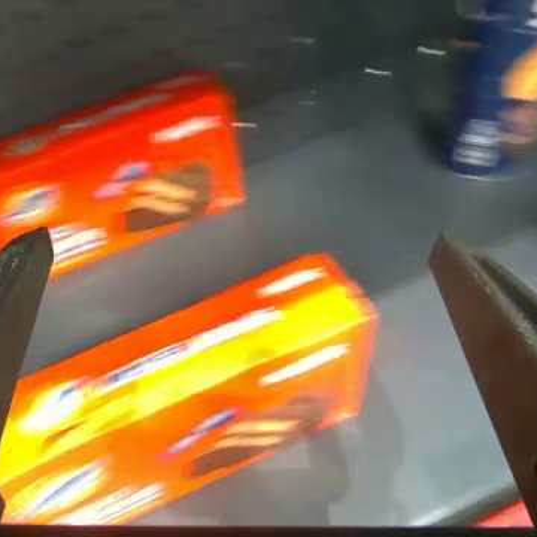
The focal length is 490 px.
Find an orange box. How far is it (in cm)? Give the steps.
Pixel: (121, 170)
Edge pixels: (79, 111), (128, 247)
Size in pixels = sqrt((128 - 79)**2 + (247 - 111)**2) = 145 px
Real size ~ 10.4 cm
Distance = focal length * real size / size in pixels = 490 * 10.4 / 145 = 35.1 cm
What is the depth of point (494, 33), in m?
0.30
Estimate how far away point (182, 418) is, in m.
0.20
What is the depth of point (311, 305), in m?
0.20
